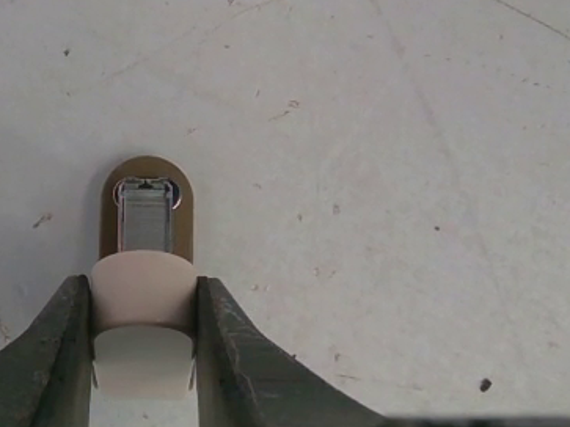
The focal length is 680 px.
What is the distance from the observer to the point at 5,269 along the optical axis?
0.199 metres

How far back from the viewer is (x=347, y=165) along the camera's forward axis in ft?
0.680

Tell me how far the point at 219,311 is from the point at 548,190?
0.419 feet

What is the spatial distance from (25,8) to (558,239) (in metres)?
0.174

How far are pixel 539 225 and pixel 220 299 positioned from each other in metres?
0.118

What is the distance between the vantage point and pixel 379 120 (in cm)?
20.8

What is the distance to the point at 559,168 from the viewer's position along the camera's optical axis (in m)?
0.211

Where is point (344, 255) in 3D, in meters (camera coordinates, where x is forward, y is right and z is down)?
(0.206, 0.016, 0.012)

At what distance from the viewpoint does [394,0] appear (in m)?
0.211

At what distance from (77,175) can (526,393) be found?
145 millimetres

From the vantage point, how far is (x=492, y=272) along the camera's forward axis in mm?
208

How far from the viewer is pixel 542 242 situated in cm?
20.9

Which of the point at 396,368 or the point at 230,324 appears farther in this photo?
the point at 396,368

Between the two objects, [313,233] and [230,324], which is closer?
[230,324]

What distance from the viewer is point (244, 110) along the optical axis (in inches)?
8.12

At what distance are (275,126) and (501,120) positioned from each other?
0.212 ft

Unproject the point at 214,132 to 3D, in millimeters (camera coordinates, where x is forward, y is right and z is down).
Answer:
(205, -22, -25)

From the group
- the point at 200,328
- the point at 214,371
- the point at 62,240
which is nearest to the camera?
the point at 214,371

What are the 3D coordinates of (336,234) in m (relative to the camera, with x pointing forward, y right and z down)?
(0.206, 0.014, 0.006)

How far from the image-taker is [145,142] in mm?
204

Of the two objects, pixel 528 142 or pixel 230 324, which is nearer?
pixel 230 324

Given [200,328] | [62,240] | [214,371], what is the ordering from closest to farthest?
1. [214,371]
2. [200,328]
3. [62,240]
